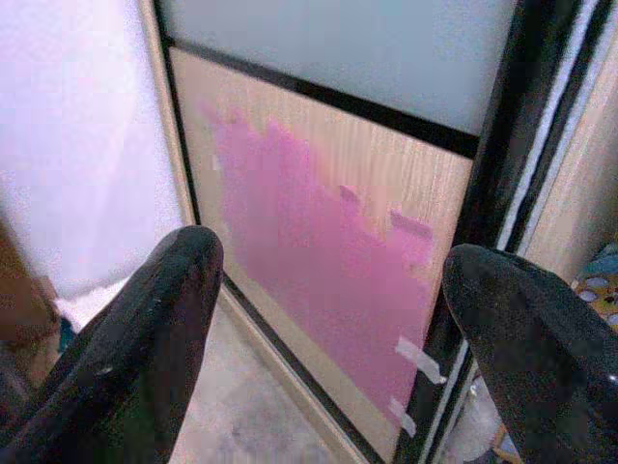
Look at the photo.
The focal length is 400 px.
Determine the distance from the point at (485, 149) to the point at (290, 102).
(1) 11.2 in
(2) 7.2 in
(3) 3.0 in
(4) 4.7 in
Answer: (1) 11.2 in
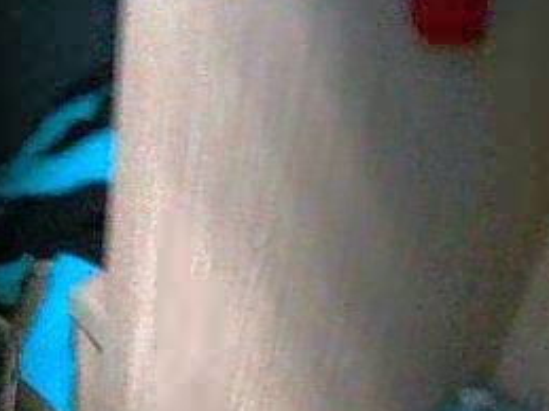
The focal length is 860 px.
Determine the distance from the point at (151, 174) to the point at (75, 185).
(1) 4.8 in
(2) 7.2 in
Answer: (1) 4.8 in
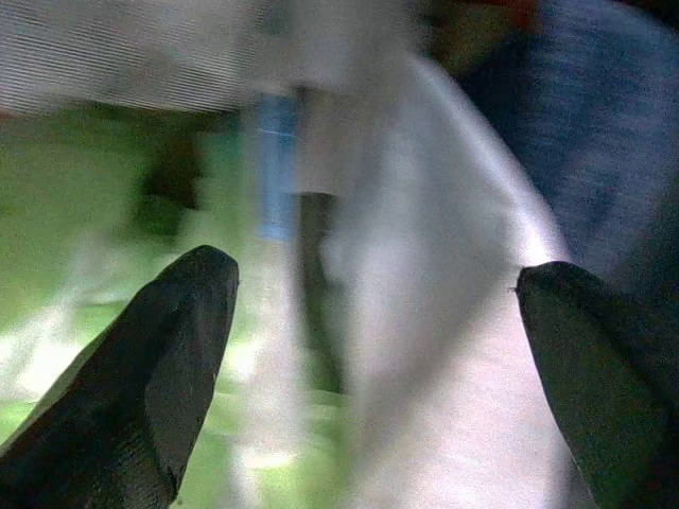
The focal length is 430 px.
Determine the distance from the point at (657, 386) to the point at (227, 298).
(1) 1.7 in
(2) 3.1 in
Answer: (2) 3.1 in
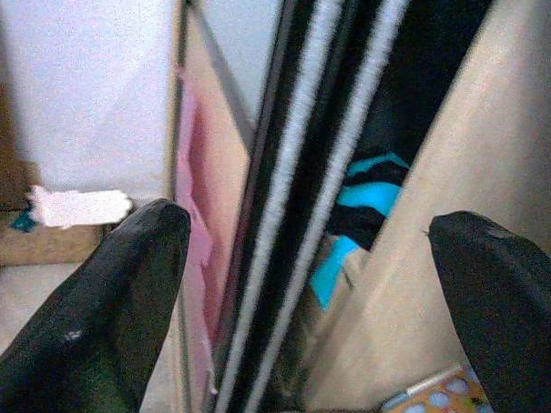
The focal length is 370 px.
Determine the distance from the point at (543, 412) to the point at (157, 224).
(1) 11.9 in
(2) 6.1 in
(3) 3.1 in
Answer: (3) 3.1 in
